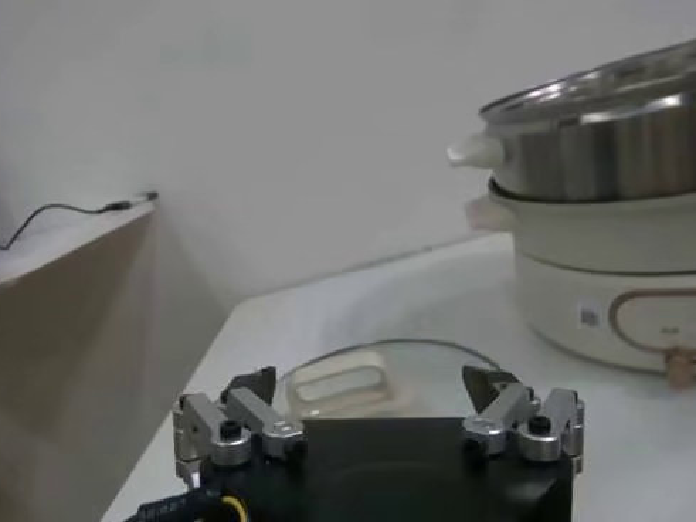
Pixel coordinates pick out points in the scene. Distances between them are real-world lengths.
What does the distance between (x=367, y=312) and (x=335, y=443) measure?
45.8cm

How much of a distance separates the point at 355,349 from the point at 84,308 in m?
0.59

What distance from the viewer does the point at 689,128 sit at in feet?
0.91

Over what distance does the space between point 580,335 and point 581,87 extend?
0.935 ft

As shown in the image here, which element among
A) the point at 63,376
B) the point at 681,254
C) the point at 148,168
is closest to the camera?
the point at 681,254

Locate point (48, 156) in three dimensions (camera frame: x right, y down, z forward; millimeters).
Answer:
(-497, -172, 766)

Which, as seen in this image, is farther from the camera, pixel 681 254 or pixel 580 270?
pixel 580 270

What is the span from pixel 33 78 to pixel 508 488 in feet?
2.88

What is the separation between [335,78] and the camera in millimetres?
700

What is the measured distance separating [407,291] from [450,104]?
0.958ft

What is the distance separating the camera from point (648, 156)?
0.29 metres

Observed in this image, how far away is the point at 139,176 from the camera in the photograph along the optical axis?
0.77 metres

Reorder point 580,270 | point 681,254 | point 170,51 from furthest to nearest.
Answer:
1. point 170,51
2. point 580,270
3. point 681,254

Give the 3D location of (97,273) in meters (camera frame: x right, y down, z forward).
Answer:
(-0.449, 0.022, 0.827)

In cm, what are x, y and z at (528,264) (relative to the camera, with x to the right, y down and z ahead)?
(16.3, 0.3, 42.1)

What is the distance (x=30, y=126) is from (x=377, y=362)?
726 mm

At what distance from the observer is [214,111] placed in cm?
72.7

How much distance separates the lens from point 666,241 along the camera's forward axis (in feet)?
1.01

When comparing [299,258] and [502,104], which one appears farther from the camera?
[299,258]

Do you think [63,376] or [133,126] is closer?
[133,126]

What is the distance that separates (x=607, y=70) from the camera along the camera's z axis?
1.653 feet

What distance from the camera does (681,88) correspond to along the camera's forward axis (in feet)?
0.90

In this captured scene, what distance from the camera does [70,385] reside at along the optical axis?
0.91 metres
